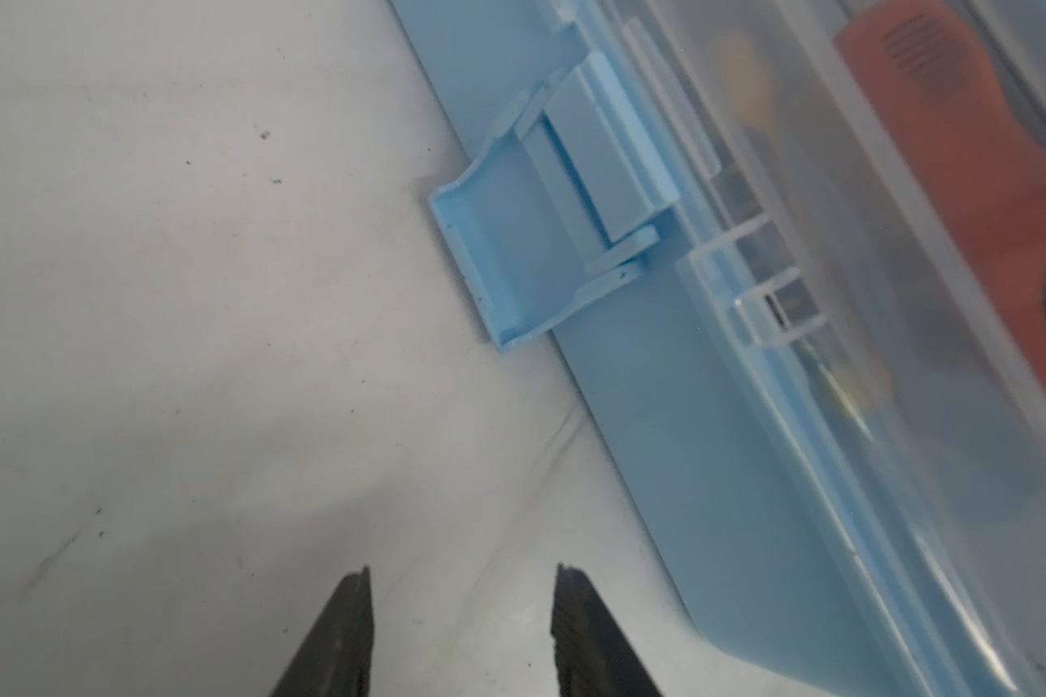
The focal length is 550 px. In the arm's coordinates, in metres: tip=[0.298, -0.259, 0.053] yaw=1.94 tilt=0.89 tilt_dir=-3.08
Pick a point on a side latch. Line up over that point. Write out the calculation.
Side latch: pixel (552, 203)
Where the gripper would land: (396, 583)
Offset right in the image ≈ 0.024 m
Offset up in the image ≈ 0.080 m
Image right, in the arm's axes = (cos(yaw), sin(yaw)) = (cos(1.94), sin(1.94)) = (-0.361, 0.933)
Image up, in the arm's axes = (-sin(yaw), cos(yaw)) = (-0.933, -0.361)
Move = offset right × image right + offset up × image up = 0.024 × (-0.361, 0.933) + 0.080 × (-0.933, -0.361) = (-0.083, -0.006) m
New position = tip + move = (0.298, -0.259) + (-0.083, -0.006) = (0.215, -0.265) m
Distance to move = √((-0.083)² + (-0.006)²) = 0.083 m
Lined up before moving (within 0.02 m)? 0.083 ≥ 0.02, so no
